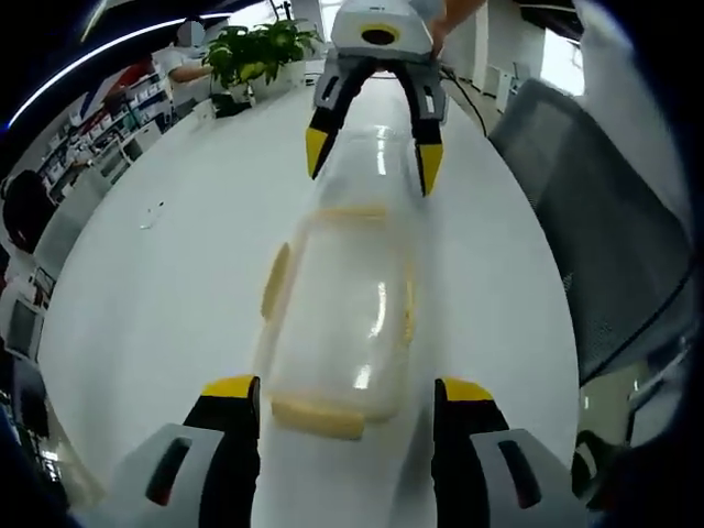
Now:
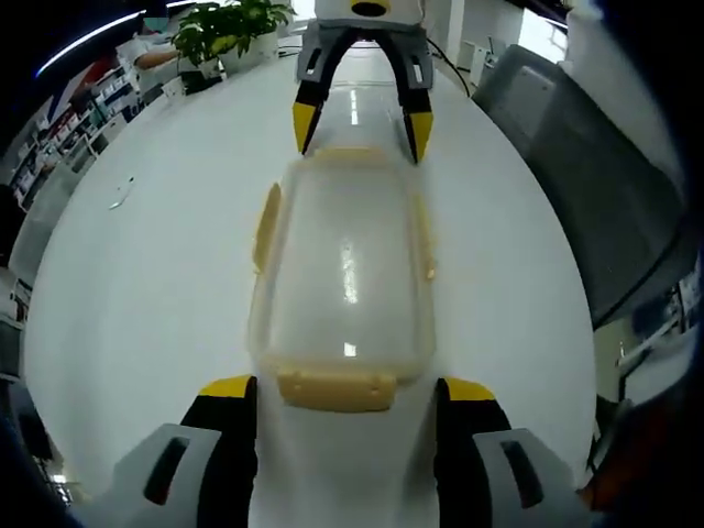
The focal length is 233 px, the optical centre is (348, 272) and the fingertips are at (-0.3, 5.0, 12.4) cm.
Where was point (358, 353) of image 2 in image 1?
[343, 390]
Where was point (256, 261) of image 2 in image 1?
[264, 314]
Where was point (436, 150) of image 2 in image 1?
[445, 183]
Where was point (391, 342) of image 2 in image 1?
[371, 384]
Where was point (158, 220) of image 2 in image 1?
[186, 248]
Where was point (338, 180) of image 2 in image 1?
[344, 234]
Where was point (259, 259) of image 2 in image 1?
[266, 312]
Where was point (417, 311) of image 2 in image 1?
[395, 360]
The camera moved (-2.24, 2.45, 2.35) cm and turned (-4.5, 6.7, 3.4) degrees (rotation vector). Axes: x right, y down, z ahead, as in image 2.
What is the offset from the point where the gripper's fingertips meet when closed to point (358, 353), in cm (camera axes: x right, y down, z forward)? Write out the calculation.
Same point in image 1: (343, 390)
Lens distortion: small
With the camera's turn undone = (343, 390) rotated by (4.5, -6.7, -3.4) degrees = (323, 369)
Shift in x = 323 - 358 = -35 px
Pixels from centre = 323 - 348 = -25 px
Depth = (focal length × move right - pixels from centre × move ahead) / shift = (233 × (-2.24) - (-25) × 2.35) / (-35) = (-521.92 - (-58.75)) / (-35) = -463.17 / (-35) = 13.2 cm
Right of the camera ≈ 0.6 cm
Down from the camera ≈ 4.8 cm
Offset = (right, down, depth) - fingertips = (0.6, 4.8, 13.2) - (-0.3, 5.0, 12.4) = (0.9, -0.2, 0.8) cm
Between the fingers? maybe
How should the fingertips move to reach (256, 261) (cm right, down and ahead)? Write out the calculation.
Same point in image 1: (264, 314)
Lens distortion: too large to triangulate
Depth ≈ 15.0 cm
Right of the camera ≈ -6.2 cm
Down from the camera ≈ -0.8 cm
Offset = (right, down, depth) - fingertips = (-6.2, -0.8, 15.0) - (-0.3, 5.0, 12.4) = (-5.9, -5.8, 2.6) cm
Between the fingers? no
